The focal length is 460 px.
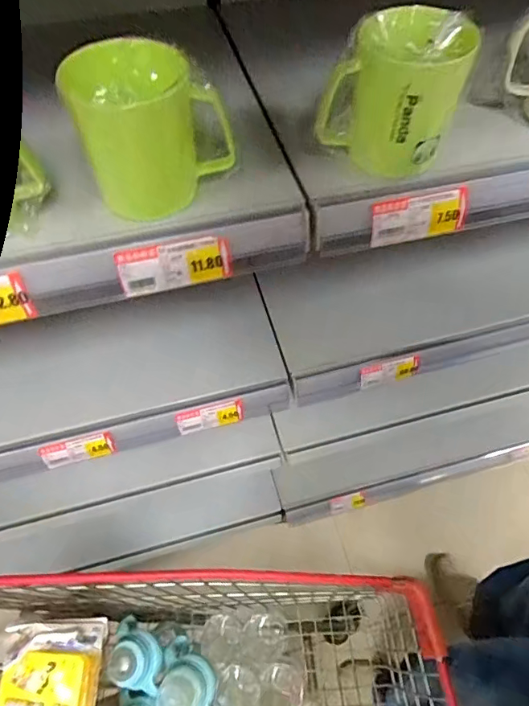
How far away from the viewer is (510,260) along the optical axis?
743mm

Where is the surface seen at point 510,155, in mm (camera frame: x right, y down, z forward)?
(222, -178, 413)

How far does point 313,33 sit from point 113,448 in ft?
2.076

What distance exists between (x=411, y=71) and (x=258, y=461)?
27.90 inches

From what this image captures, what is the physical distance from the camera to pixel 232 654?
0.724 m

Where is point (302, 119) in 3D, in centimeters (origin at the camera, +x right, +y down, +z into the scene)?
(3.6, -22.1, 43.3)

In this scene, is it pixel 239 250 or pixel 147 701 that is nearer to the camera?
pixel 239 250

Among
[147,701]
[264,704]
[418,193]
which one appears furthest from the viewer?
[264,704]

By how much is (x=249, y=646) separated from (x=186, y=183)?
2.316 ft

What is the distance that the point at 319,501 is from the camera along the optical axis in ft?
3.730

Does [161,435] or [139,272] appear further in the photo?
[161,435]

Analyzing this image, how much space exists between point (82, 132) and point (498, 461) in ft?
4.116

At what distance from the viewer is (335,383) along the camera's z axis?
25.30 inches

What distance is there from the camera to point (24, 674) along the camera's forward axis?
53.7cm

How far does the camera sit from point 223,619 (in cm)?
74.4

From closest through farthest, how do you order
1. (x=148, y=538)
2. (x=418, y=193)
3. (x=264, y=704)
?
1. (x=418, y=193)
2. (x=264, y=704)
3. (x=148, y=538)

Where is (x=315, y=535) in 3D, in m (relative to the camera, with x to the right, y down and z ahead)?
(0.139, 0.497, 1.245)

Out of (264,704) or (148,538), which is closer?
(264,704)

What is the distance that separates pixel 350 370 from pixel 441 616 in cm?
84.0

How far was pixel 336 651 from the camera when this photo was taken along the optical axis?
0.736 metres

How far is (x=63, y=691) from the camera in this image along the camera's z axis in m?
0.539

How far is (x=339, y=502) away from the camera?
1150 millimetres

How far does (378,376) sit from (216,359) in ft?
0.859
